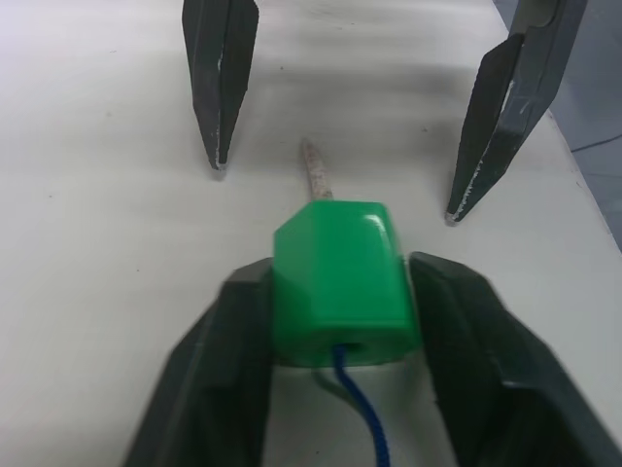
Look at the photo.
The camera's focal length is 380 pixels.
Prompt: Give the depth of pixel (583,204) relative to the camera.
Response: 0.124 meters

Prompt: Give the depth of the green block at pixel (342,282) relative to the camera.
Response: 0.078 meters

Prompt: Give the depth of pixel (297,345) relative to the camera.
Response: 0.079 meters

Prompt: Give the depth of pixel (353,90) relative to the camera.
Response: 0.145 meters

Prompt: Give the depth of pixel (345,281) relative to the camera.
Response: 0.078 meters

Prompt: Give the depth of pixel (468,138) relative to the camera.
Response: 0.112 meters

